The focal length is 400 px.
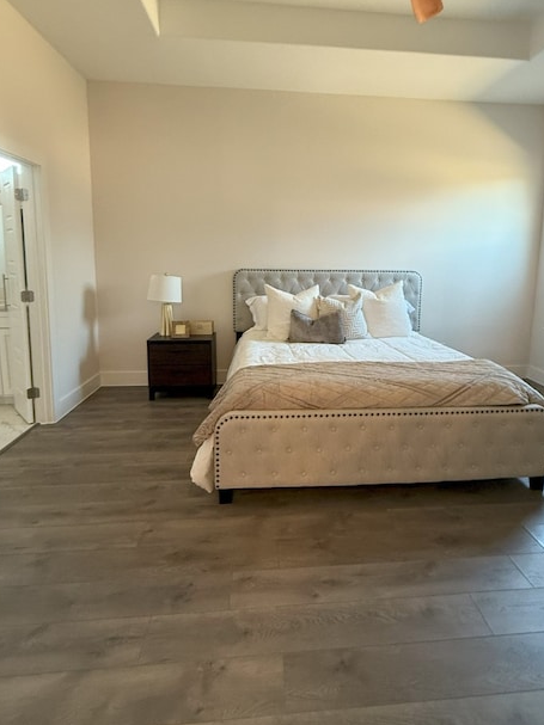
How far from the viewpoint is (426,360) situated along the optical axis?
113 inches

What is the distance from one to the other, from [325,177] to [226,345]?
2.14 metres

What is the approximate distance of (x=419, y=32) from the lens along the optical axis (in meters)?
2.83

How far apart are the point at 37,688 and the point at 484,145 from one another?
17.2 feet

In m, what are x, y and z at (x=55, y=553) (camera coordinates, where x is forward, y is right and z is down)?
(2.09, -1.00, 0.87)

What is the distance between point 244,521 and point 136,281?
293cm

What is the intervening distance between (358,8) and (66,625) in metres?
4.20

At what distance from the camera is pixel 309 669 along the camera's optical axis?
4.92 ft

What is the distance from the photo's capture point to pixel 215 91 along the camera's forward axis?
12.3 feet

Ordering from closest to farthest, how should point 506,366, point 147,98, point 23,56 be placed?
1. point 23,56
2. point 147,98
3. point 506,366

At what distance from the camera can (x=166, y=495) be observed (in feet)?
8.25

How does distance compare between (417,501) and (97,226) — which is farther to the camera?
(97,226)

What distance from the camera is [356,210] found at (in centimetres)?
411

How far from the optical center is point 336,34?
283 centimetres

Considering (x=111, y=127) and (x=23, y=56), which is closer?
(x=23, y=56)

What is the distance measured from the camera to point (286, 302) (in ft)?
12.4

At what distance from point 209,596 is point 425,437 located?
1.36 metres

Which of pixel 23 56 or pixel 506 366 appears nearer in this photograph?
pixel 23 56

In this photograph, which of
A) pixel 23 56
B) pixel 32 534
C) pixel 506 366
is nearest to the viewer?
pixel 32 534

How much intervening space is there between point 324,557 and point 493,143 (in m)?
4.42

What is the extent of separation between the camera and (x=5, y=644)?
1660mm

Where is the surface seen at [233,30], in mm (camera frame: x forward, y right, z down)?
(2812, -296, -2619)

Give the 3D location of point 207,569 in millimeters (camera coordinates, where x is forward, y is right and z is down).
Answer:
(1952, -274, 902)
